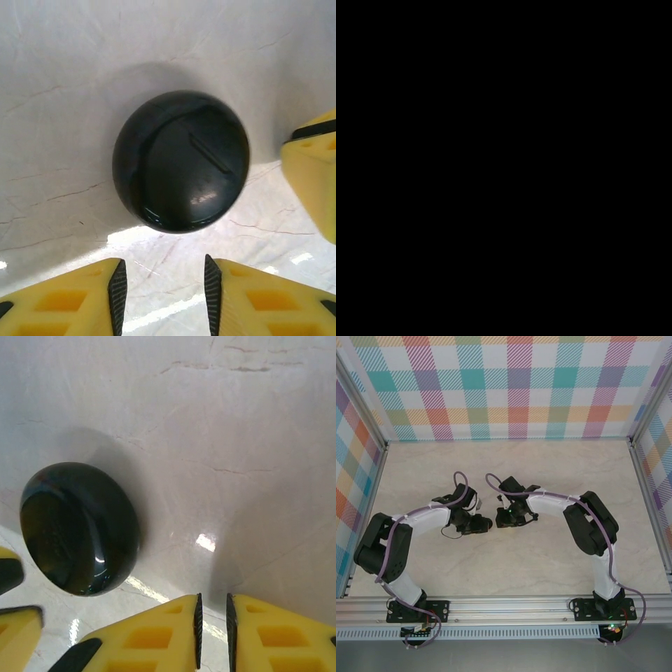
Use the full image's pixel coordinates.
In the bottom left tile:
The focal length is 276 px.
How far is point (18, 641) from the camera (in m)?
0.089
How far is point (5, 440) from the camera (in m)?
0.123
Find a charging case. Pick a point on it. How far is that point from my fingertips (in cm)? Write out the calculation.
Where the fingertips would meet: at (213, 608), depth ≈ 9.3 cm
Charging case: at (76, 528), depth ≈ 8.6 cm
Forward = object depth - fingertip depth = 8.6 - 9.3 = -0.7 cm
Right of the fingertips ≈ -4.3 cm
Down from the fingertips ≈ -2.8 cm
Straight-line distance = sqrt(forward^2 + right^2 + down^2) = sqrt((-0.7)^2 + (-4.3)^2 + (-2.8)^2) = 5.2 cm
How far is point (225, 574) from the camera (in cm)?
9.1
